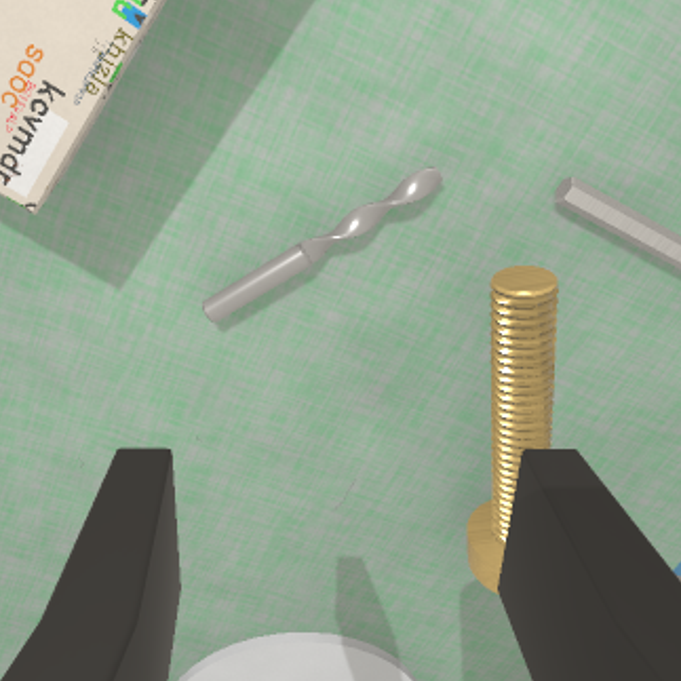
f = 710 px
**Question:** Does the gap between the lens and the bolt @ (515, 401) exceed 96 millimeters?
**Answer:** Yes.

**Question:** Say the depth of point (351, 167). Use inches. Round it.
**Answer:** Somewhere near 7 inches.

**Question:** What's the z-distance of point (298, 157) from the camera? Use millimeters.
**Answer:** Its depth is about 171 millimeters.

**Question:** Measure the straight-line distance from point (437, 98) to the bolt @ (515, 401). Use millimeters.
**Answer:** Approximately 79 millimeters.

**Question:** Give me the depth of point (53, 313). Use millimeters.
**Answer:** The depth is 183 millimeters.

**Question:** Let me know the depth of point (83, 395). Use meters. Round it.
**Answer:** Point (83, 395) sits about 0.20 meters away.

